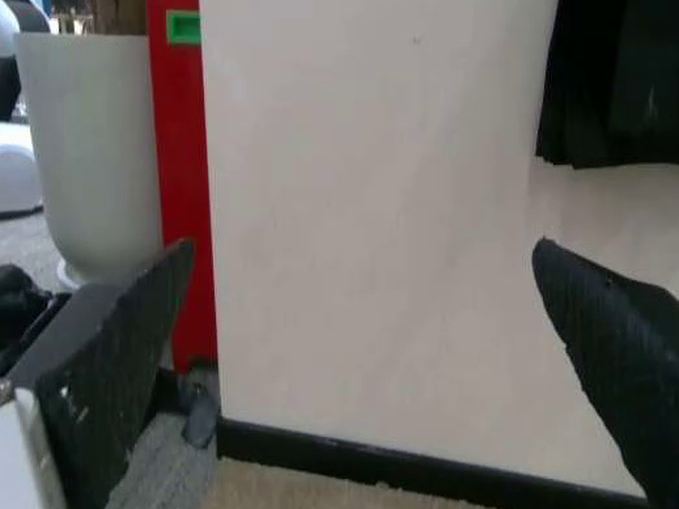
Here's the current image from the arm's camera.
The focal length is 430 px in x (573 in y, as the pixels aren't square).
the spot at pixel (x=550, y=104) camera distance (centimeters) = 46.1
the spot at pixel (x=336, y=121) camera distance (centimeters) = 53.5
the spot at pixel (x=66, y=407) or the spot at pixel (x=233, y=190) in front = spot at pixel (x=66, y=407)
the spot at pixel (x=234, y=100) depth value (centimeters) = 55.2
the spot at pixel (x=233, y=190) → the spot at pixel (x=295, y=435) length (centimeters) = 30.6
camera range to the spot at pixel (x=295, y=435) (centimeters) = 67.5
